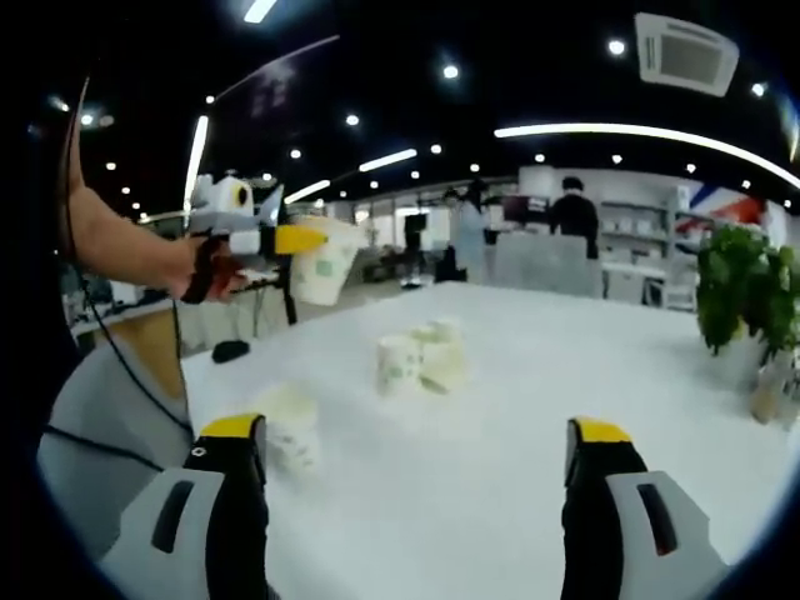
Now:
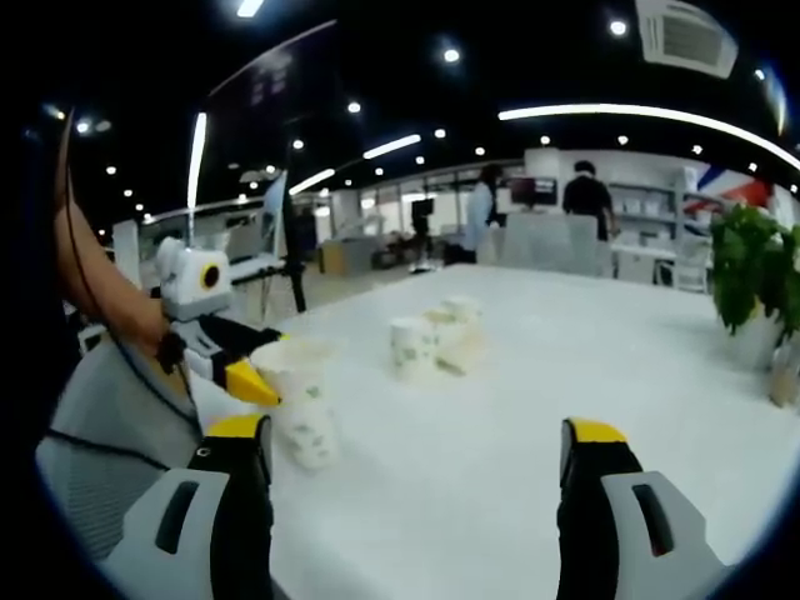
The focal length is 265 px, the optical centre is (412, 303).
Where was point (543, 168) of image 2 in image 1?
[536, 186]
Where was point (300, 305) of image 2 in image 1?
[291, 317]
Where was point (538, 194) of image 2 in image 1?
[530, 212]
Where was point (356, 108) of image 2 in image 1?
[355, 120]
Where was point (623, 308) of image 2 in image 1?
[609, 328]
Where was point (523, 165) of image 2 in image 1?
[516, 183]
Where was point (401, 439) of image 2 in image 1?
[385, 453]
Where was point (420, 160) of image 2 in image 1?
[415, 175]
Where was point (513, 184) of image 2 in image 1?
[506, 201]
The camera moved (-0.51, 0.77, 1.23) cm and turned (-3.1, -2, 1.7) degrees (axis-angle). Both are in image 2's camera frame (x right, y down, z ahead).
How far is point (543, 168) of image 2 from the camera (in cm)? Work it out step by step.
In image 1: (536, 186)
Lens distortion: too large to triangulate
Depth by eye ≈ 419.9 cm
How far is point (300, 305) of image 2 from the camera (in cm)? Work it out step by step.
In image 1: (291, 317)
Lens distortion: too large to triangulate
Depth by eye ≈ 83.7 cm
